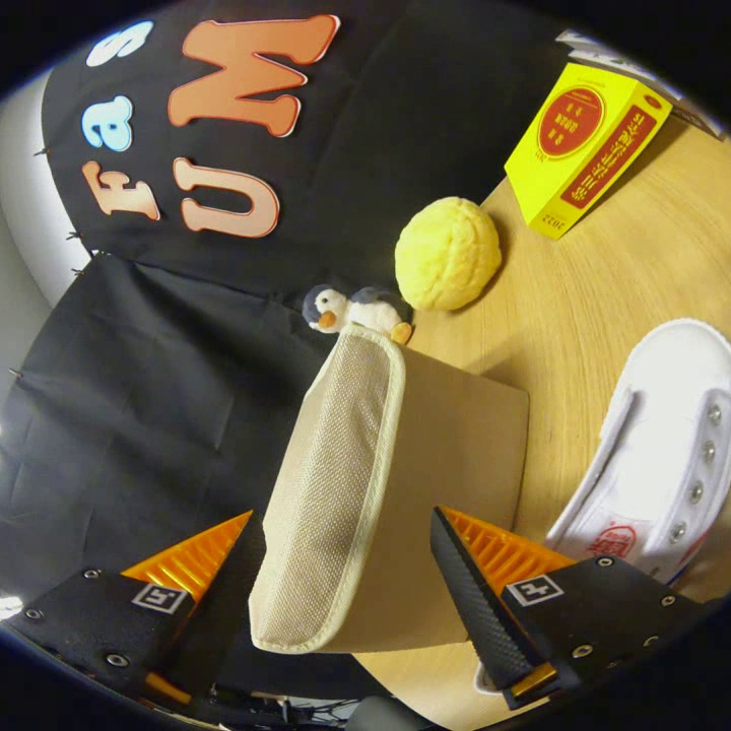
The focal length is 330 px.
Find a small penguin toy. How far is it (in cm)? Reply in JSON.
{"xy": [330, 311], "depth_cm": 60.4}
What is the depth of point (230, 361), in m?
1.077
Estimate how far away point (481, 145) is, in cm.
40.0
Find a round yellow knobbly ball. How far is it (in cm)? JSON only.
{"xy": [448, 245], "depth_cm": 33.5}
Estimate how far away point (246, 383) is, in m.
1.063
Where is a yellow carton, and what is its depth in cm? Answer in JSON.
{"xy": [556, 169], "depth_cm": 19.9}
